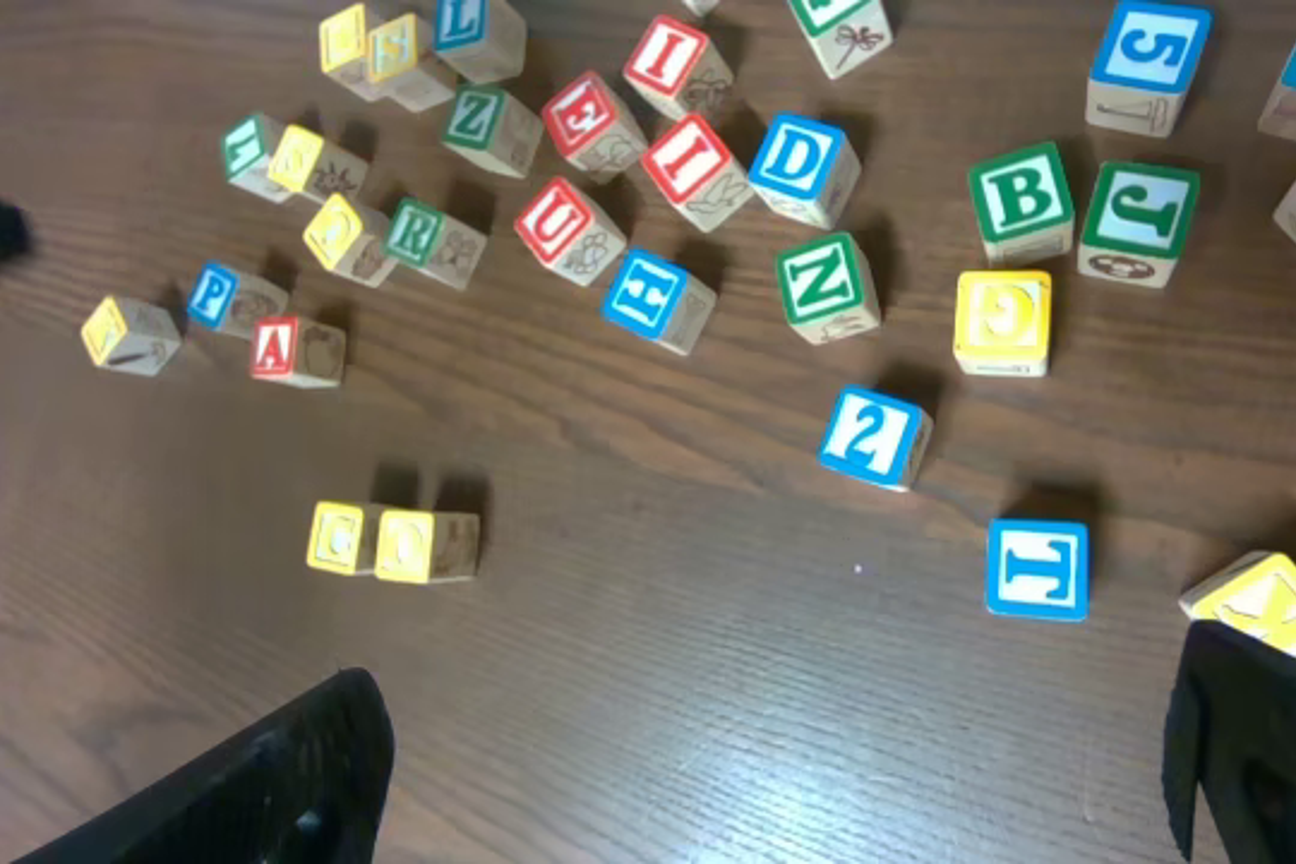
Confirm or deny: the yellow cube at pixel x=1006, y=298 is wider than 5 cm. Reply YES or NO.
NO
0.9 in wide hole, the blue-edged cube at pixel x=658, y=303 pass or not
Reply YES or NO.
NO
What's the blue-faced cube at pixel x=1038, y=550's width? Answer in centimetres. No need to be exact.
3 cm
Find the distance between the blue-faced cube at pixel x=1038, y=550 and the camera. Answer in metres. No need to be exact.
0.25 m
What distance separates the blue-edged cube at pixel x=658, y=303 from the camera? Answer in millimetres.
306 mm
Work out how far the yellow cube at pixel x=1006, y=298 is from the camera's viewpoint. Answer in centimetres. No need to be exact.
26 cm
